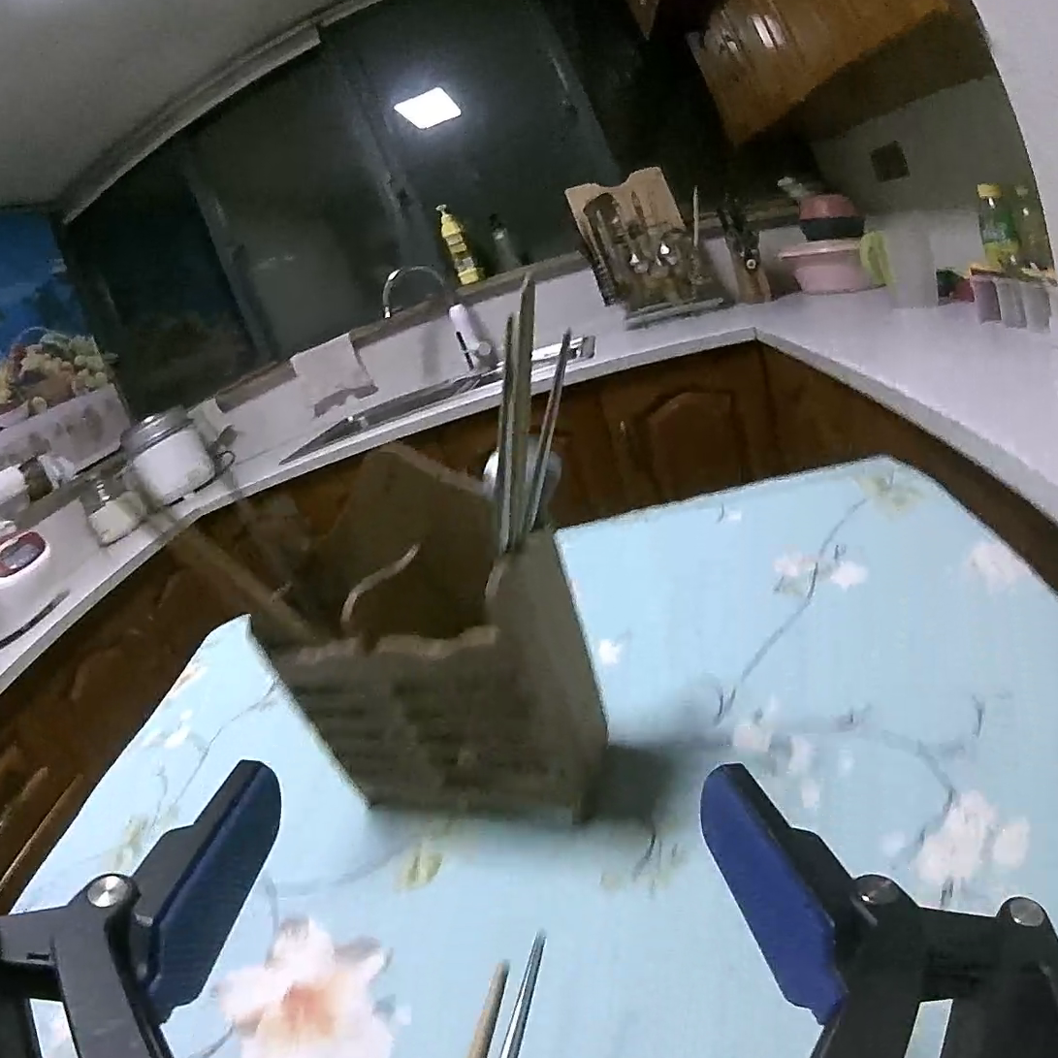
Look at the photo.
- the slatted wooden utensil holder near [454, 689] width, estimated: 188 millimeters
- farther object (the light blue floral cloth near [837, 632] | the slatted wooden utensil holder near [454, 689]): the light blue floral cloth
